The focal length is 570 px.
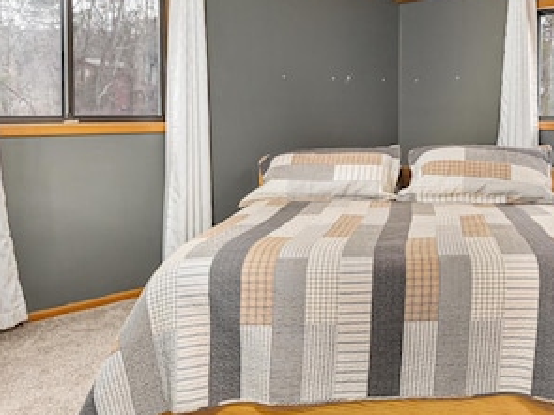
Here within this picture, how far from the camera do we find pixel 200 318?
189cm

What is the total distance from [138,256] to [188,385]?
5.45ft

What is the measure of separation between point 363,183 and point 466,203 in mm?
557

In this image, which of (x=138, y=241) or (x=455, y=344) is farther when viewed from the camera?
(x=138, y=241)

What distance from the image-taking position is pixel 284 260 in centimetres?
191

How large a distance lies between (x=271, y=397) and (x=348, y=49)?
2840mm

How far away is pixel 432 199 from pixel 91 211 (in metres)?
1.80

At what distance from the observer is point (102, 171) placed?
10.8 feet

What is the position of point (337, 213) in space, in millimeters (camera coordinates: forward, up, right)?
(2571, -17, 282)

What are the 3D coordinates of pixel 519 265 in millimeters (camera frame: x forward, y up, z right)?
(1746, -187, 775)

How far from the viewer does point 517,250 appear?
5.97ft

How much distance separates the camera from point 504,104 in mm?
3638

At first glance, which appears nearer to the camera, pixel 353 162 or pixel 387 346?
pixel 387 346

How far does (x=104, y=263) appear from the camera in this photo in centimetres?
337

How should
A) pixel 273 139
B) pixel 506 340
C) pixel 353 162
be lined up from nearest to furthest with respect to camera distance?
pixel 506 340
pixel 353 162
pixel 273 139

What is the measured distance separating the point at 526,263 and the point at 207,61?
233cm

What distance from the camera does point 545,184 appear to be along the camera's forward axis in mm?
2802

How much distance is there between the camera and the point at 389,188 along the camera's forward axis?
10.1ft

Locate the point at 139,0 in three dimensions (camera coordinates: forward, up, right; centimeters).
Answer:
(334, 120, -76)

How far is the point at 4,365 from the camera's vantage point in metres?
2.68

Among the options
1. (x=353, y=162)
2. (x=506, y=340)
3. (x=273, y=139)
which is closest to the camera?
(x=506, y=340)

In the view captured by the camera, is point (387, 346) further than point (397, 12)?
No

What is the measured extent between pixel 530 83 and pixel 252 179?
1957mm
